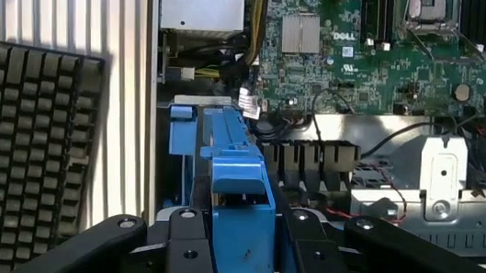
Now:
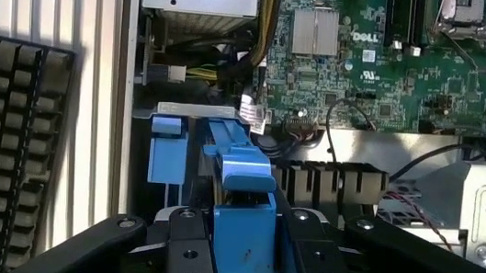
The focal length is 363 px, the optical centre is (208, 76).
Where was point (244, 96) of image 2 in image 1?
[242, 89]
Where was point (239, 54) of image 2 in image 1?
[236, 56]
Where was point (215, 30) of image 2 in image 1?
[217, 38]
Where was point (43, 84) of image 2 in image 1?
[81, 85]
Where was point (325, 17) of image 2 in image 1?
[308, 21]
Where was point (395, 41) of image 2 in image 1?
[368, 39]
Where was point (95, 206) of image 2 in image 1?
[125, 182]
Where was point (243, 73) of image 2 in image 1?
[240, 71]
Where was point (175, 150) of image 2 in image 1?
[188, 129]
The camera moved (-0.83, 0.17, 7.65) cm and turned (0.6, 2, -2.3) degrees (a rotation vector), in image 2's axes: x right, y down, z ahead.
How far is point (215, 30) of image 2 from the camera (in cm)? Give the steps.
Same point in image 1: (217, 38)
Lens distortion: small
Without the rotation = (217, 38) rotated by (-0.6, -2, 2.3) degrees = (206, 42)
Parallax in y = 42 - 30 = 12 px
Pixels from centre = 42 - 76 = -34 px
Depth = (focal length * move down - pixels from centre * move ahead) / parallax = (363 * 0.17 - (-34) * 7.65) / 12 = (61.71 - (-260.1)) / 12 = 321.81 / 12 = 26.8 cm
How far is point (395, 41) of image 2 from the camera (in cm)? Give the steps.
Same point in image 1: (368, 39)
Lens distortion: small
Without the rotation = (368, 39) rotated by (-0.6, -2, 2.3) degrees = (354, 49)
Parallax in x = 354 - 395 = -41 px
Pixels from centre = 354 - 208 = 146 px
Depth = (focal length * move right - pixels from centre * move ahead) / parallax = (363 * (-0.83) - 146 * 7.65) / (-41) = (-301.29 - 1116.9) / (-41) = -1418.19 / (-41) = 34.6 cm
